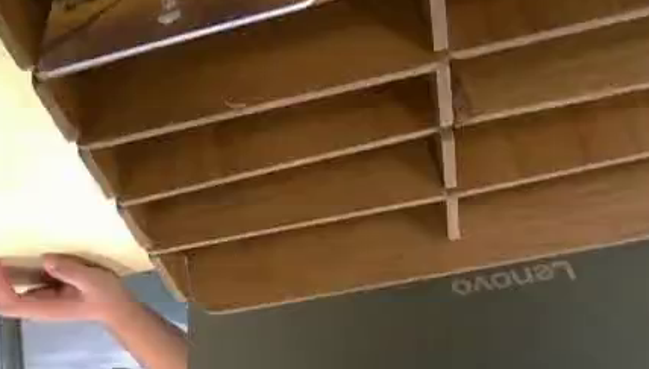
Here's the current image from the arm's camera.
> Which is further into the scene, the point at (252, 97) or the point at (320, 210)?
the point at (320, 210)
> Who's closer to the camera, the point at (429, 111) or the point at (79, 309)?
the point at (429, 111)
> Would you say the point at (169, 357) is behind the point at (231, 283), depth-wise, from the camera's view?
yes
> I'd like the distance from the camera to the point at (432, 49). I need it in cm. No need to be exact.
approx. 18 cm
